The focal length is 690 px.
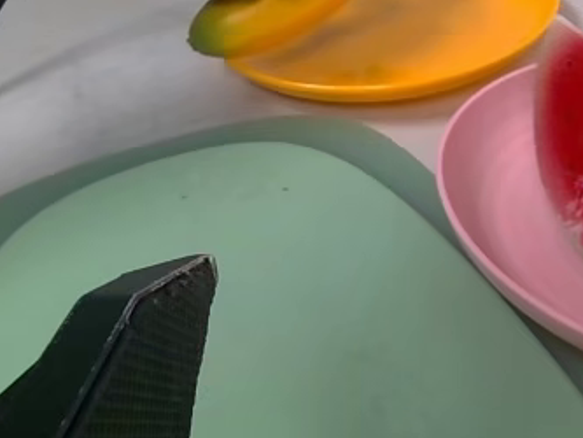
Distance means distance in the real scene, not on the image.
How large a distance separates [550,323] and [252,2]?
0.200 metres

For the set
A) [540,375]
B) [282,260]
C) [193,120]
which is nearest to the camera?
[540,375]

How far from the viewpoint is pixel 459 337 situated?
21.7 centimetres

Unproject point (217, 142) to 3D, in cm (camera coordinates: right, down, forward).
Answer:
(-3.2, -3.5, 32.2)

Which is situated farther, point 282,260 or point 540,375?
point 282,260

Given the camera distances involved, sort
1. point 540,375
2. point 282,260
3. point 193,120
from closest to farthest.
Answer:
point 540,375, point 282,260, point 193,120

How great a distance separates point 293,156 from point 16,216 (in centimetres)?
11.7

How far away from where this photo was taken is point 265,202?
0.282m

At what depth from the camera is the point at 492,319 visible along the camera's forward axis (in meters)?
0.220

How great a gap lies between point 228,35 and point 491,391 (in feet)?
0.682

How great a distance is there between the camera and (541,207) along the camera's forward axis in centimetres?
25.5

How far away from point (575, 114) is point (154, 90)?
8.77 inches

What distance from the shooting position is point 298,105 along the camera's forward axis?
0.339 metres

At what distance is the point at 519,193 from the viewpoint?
261mm

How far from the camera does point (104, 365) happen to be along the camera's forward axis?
70mm

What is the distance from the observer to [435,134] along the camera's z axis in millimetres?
304

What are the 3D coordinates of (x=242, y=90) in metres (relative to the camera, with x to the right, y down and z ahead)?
(-0.024, -0.066, 0.361)

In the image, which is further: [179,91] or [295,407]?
[179,91]

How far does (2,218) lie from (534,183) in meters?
0.218

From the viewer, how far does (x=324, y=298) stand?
0.785 feet

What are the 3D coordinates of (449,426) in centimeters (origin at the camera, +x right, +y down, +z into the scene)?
(4.5, 6.0, 19.4)

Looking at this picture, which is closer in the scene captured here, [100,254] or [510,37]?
[100,254]

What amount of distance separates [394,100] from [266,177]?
0.075 metres
